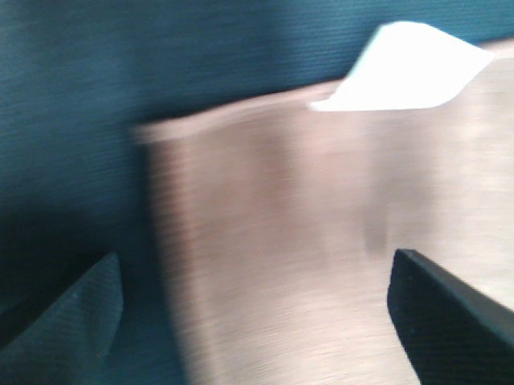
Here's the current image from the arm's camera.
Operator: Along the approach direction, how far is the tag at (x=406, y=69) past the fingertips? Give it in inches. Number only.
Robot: 0.8
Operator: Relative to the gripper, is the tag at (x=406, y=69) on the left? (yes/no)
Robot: no
